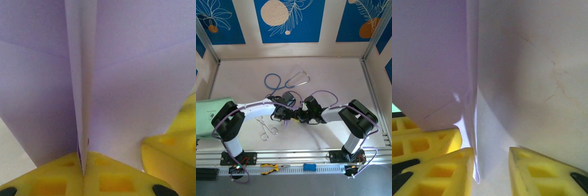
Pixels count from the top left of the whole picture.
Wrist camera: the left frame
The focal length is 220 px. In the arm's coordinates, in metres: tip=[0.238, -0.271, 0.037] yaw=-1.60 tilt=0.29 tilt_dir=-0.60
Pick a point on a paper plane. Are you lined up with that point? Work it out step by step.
Paper plane: pixel (136, 32)
Where the gripper would land: (79, 145)
Offset right in the picture ≈ 0.026 m
Offset up in the picture ≈ 0.055 m
Picture right, in the arm's axes = (cos(yaw), sin(yaw)) = (cos(-1.60), sin(-1.60)) = (-0.029, -1.000)
Picture up, in the arm's axes = (-sin(yaw), cos(yaw)) = (1.000, -0.029)
Move = offset right × picture right + offset up × picture up = 0.026 × (-0.029, -1.000) + 0.055 × (1.000, -0.029) = (0.054, -0.028) m
New position = tip + move = (0.238, -0.271) + (0.054, -0.028) = (0.292, -0.299) m
Length of the move = √(0.054² + (-0.028)²) = 0.061 m
Lined up (within 0.02 m)? 0.061 ≥ 0.02, so no
